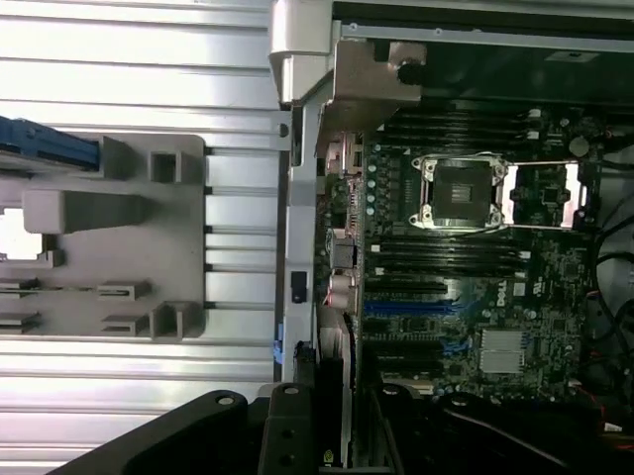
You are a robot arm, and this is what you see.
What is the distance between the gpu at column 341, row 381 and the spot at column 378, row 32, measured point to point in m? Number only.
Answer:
0.198
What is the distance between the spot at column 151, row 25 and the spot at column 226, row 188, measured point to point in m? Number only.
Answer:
0.176
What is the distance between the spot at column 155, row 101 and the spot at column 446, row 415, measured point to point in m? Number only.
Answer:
0.396
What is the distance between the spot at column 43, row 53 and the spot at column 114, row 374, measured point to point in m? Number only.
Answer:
0.334
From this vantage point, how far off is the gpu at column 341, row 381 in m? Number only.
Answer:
0.127
